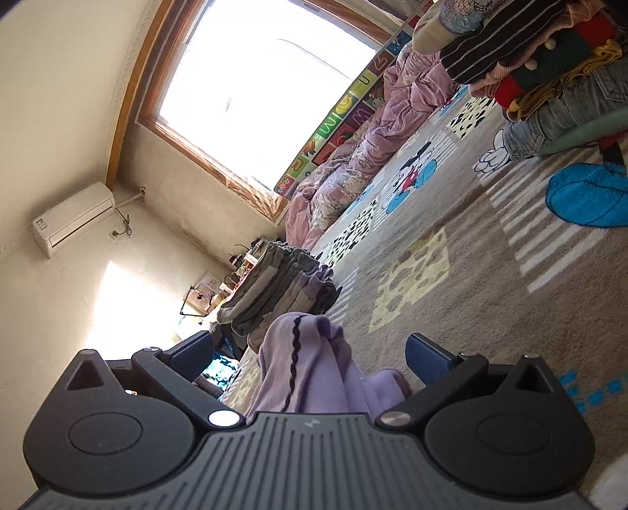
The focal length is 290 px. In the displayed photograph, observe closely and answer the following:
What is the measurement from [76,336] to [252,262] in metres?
1.41

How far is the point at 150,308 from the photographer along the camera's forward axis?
1962 mm

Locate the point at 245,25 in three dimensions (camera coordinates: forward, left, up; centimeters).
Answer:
(145.8, 44.0, 163.0)

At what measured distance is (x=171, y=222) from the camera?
2529 mm

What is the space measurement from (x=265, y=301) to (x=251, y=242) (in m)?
1.76

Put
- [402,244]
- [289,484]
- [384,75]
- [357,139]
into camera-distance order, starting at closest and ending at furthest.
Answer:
1. [289,484]
2. [402,244]
3. [384,75]
4. [357,139]

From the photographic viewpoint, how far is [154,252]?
2272 mm

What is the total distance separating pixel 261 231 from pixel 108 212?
56.94 inches

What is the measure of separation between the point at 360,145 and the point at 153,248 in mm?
1898

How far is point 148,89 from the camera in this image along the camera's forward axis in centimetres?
180.0

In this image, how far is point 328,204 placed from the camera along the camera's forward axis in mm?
1532

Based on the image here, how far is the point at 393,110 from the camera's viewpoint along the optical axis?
126.7cm

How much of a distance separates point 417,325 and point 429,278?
7.3 cm

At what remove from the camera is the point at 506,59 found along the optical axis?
16.5cm

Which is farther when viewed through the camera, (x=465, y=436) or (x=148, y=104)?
(x=148, y=104)

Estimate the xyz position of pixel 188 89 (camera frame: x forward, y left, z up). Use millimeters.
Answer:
(1805, 925, 1337)

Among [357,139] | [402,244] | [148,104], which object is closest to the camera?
[402,244]

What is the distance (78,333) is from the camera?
1.51 m

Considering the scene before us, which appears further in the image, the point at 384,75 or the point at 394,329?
the point at 384,75

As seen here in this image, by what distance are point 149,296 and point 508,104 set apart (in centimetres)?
234.1

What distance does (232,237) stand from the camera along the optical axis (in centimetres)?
240.1

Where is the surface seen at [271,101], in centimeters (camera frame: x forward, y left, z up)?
(172.8, 25.9, 109.1)

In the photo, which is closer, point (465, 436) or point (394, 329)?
point (465, 436)
